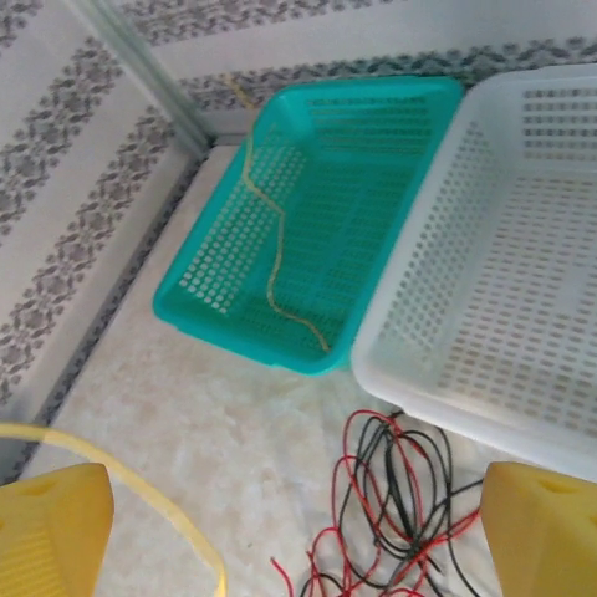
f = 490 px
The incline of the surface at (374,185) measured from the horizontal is 1 degree.
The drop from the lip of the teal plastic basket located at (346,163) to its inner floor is 10.1 cm.
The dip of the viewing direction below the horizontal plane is 50 degrees.
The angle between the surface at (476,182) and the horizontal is 76 degrees.
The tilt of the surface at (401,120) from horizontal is 78 degrees.
